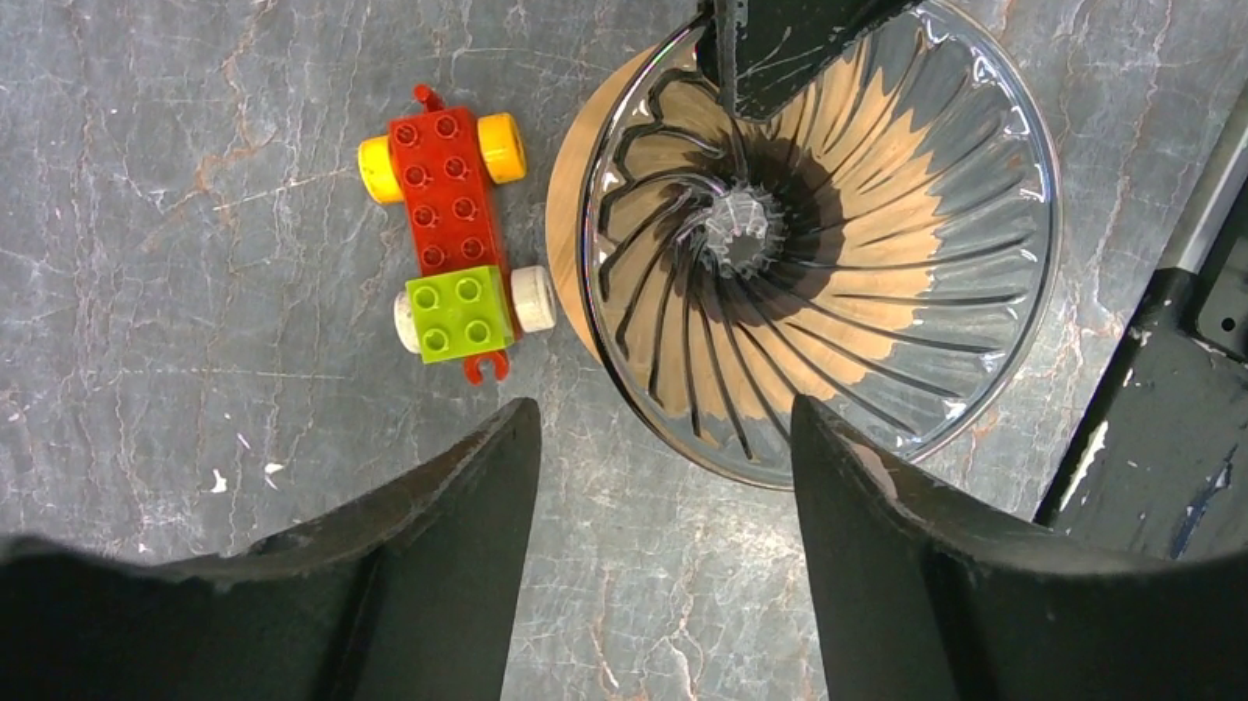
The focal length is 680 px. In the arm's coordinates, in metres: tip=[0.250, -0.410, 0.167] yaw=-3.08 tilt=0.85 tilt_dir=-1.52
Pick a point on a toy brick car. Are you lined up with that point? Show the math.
Toy brick car: at (433, 164)
Going straight down, the gripper lands at: (662, 413)
Offset right in the picture ~ -0.089 m
Offset up in the picture ~ 0.079 m
Picture right, in the arm's axes = (cos(yaw), sin(yaw)) = (cos(-3.08), sin(-3.08)) = (-0.998, -0.062)
Picture up, in the arm's axes = (-sin(yaw), cos(yaw)) = (0.062, -0.998)
Move = offset right * picture right + offset up * picture up = -0.089 * (-0.998, -0.062) + 0.079 * (0.062, -0.998) = (0.094, -0.073) m
Goal = tip + move = (0.250, -0.410) + (0.094, -0.073) = (0.344, -0.483) m
Distance to move = sqrt(0.094**2 + (-0.073)**2) = 0.119 m
Lined up (within 0.02 m)? 0.119 >= 0.02, so no
